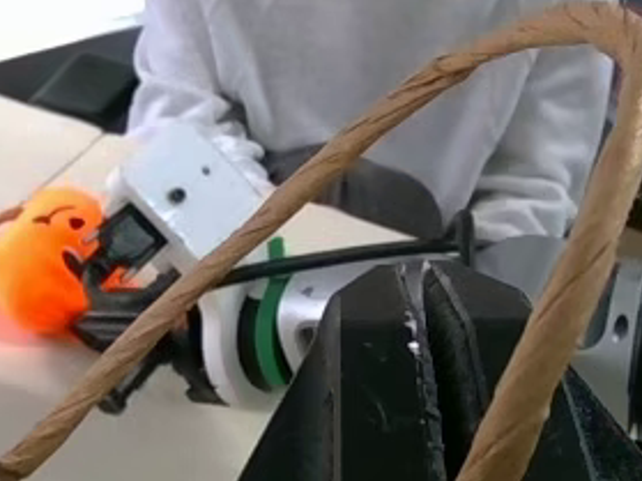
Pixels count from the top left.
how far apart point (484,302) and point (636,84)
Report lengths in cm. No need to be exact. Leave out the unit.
2
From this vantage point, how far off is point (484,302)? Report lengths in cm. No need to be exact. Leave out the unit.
8
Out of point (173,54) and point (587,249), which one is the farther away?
point (173,54)
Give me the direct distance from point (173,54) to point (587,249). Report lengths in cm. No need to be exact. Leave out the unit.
88
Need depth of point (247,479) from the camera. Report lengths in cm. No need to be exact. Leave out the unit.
7
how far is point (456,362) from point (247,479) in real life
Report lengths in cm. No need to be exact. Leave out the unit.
2
